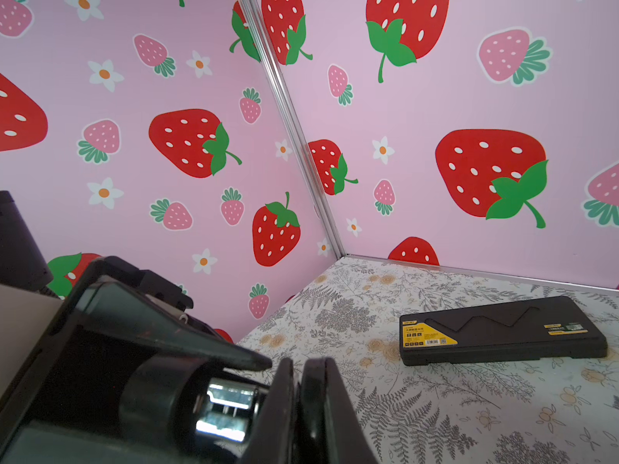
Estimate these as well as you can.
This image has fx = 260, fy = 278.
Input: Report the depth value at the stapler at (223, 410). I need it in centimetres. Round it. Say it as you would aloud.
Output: Nine centimetres
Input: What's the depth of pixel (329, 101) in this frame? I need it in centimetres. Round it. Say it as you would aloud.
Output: Sixty-nine centimetres
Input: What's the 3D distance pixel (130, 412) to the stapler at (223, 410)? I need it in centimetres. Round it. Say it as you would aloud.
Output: Three centimetres
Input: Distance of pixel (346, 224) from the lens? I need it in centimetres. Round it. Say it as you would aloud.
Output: Eighty-seven centimetres
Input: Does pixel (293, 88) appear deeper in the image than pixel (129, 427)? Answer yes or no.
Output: Yes
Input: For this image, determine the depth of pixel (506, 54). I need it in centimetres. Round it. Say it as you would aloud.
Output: Forty centimetres
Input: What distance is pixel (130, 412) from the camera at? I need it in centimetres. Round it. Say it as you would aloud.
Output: Nine centimetres
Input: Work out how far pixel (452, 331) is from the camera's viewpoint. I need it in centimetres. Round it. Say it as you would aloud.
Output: Forty-two centimetres
